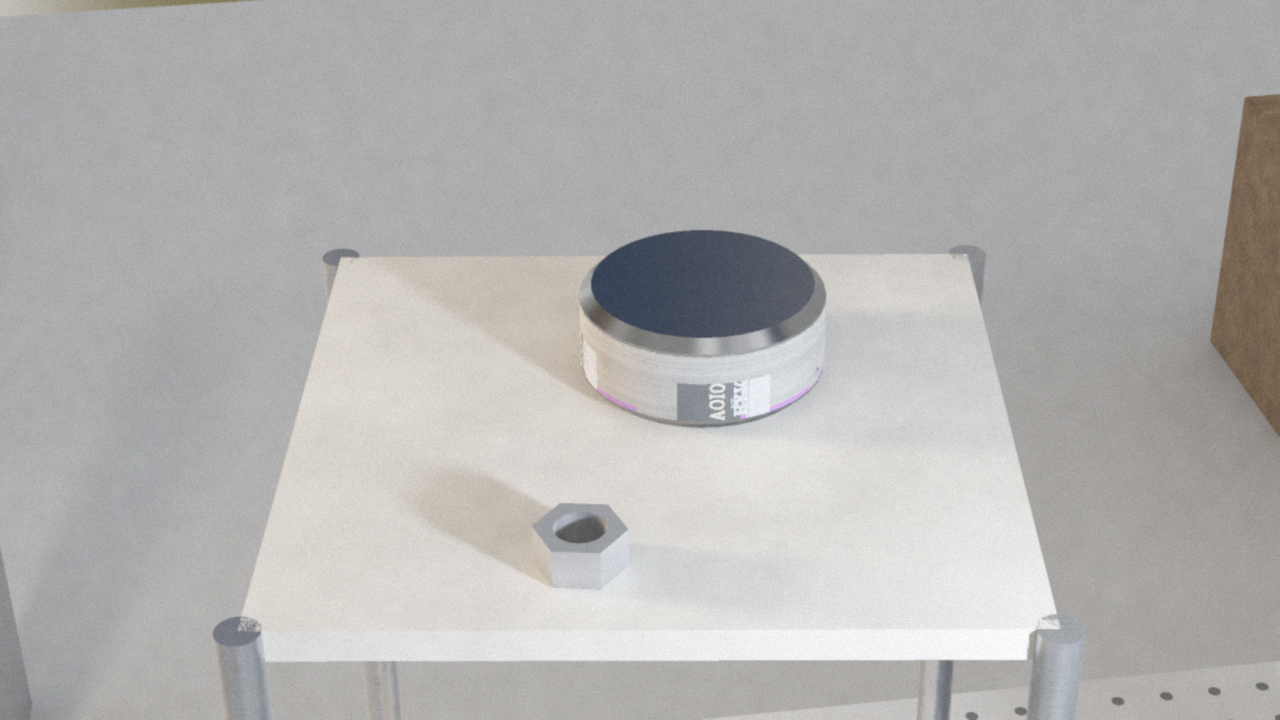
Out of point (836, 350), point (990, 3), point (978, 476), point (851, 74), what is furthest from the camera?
point (990, 3)

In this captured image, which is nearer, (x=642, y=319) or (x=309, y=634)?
(x=309, y=634)

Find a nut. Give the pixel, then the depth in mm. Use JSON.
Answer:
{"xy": [580, 545], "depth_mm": 648}

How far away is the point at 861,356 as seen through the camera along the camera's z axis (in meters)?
0.767

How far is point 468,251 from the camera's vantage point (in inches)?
161.66

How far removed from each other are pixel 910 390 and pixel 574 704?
227.5 cm

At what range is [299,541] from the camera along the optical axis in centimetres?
67.5

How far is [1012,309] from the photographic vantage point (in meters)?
3.888

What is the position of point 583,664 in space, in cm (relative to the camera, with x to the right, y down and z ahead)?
(-7.9, 42.8, 304.0)

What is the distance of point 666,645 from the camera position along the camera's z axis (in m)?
0.637

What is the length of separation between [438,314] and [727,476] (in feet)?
0.490

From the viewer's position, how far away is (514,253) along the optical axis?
4.097 meters

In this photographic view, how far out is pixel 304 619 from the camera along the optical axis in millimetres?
641

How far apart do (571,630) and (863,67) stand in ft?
14.088

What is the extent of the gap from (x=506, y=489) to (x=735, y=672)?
2.363 metres

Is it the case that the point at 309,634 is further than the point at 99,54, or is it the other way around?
the point at 99,54

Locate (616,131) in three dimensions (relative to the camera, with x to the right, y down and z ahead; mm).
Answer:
(-50, -482, 4560)

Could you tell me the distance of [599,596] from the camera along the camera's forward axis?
0.648m
